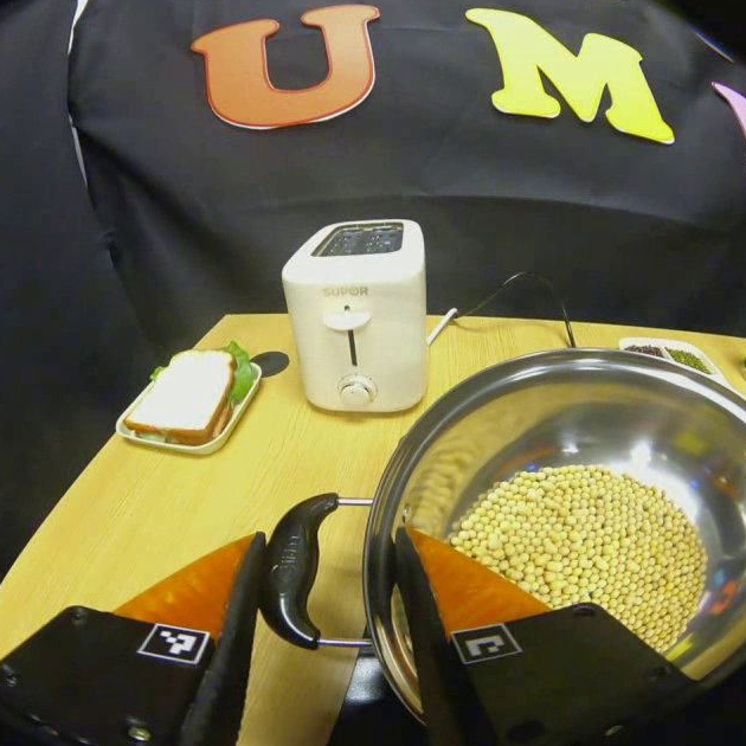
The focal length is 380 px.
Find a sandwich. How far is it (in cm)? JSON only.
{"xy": [205, 381], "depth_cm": 35.0}
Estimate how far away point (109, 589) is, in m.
0.201
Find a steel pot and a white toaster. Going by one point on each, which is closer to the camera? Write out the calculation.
Steel pot: pixel (584, 405), depth ≈ 21.6 cm
White toaster: pixel (352, 277), depth ≈ 27.6 cm
Comparison: 21.6 < 27.6
Closer: steel pot
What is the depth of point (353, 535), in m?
0.245
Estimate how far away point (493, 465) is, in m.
0.219
